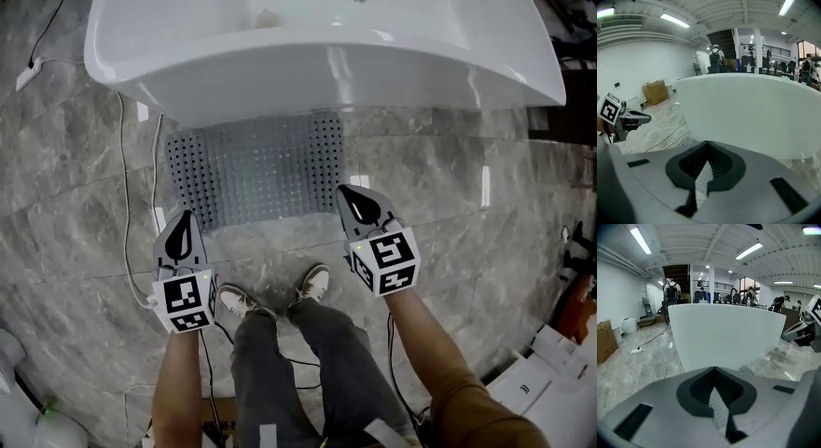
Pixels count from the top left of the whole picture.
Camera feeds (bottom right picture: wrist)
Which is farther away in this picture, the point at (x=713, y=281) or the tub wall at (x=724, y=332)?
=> point at (x=713, y=281)
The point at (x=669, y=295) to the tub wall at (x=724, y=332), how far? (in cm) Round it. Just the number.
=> 220
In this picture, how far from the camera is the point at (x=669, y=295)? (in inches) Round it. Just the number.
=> 66
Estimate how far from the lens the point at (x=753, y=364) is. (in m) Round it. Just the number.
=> 0.61
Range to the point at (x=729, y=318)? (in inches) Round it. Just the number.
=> 14
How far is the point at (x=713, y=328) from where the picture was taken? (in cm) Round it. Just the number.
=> 35
